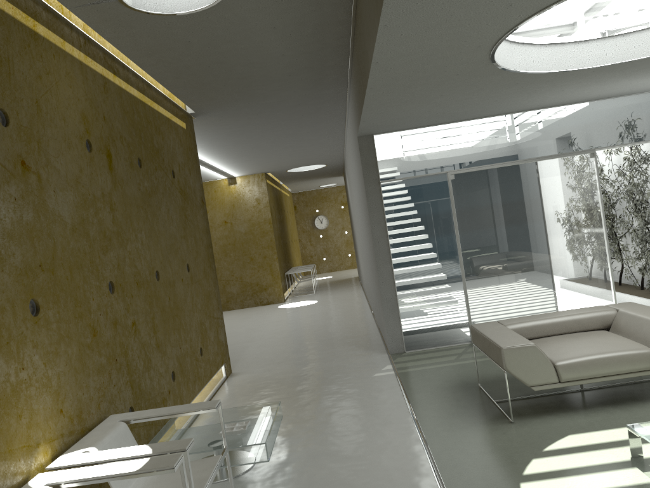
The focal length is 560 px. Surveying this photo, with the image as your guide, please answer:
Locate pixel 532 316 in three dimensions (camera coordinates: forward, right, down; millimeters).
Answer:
(5049, 1865, 652)

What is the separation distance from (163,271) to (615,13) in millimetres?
4343

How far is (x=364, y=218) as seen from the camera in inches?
328

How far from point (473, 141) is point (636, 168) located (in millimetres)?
2490

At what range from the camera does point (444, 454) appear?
3827 mm

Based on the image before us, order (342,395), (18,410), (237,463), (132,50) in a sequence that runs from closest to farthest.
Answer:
(18,410) → (237,463) → (132,50) → (342,395)

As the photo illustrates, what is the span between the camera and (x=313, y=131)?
30.9 ft

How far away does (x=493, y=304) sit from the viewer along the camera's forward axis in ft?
22.5

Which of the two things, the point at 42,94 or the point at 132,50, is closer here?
the point at 42,94

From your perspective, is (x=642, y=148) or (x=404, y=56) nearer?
(x=404, y=56)

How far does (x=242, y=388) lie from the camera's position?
6372 millimetres

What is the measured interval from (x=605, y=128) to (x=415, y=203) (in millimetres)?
2461

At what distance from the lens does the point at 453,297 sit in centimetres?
691

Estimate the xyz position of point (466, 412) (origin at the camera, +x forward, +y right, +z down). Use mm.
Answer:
(4548, 1141, 1362)

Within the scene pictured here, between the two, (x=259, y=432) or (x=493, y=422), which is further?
(x=493, y=422)

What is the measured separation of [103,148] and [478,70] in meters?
2.96

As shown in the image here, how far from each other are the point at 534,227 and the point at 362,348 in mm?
2685

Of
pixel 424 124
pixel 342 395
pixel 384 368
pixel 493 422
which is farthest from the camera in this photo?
pixel 424 124

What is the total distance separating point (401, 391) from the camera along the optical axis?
536 cm

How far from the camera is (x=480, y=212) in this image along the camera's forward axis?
683 cm

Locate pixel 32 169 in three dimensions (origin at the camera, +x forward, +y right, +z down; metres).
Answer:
(3.14, -1.63, -0.42)

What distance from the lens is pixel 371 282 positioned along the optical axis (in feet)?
30.4

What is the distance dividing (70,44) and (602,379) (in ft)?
14.7
